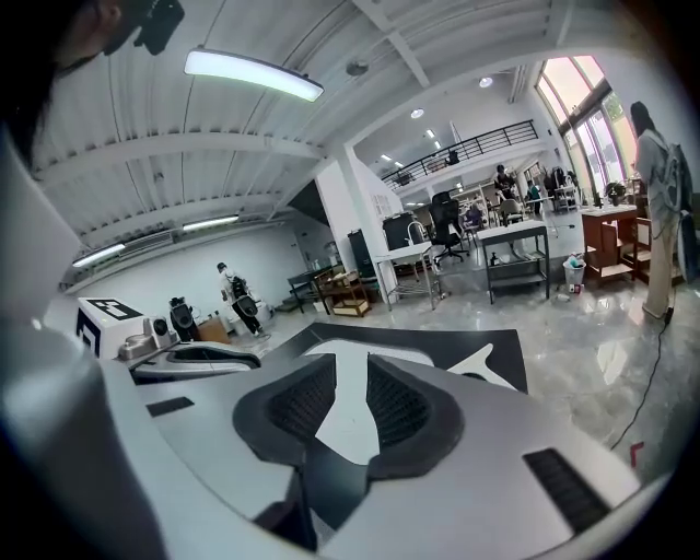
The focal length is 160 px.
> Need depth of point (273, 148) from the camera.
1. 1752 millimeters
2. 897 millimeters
1. 1752 millimeters
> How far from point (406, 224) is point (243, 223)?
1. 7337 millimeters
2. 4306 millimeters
2. 4306 millimeters
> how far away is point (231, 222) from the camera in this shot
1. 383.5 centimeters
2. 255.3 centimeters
1. 383.5 centimeters
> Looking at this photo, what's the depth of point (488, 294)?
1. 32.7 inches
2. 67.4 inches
2. 67.4 inches
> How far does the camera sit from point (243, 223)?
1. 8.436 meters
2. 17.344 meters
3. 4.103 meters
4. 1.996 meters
3. 4.103 meters
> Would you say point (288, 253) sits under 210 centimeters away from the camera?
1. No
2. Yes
1. No
